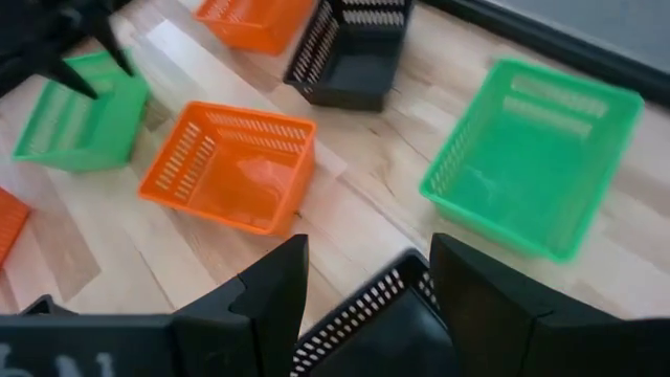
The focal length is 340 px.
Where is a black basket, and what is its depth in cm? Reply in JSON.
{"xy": [342, 67], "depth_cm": 41.1}
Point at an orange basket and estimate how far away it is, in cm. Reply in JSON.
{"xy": [228, 174], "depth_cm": 38.1}
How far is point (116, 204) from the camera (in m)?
0.400
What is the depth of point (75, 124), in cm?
45.9
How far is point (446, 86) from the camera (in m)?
0.371
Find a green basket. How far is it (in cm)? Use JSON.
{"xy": [521, 169], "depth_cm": 31.3}
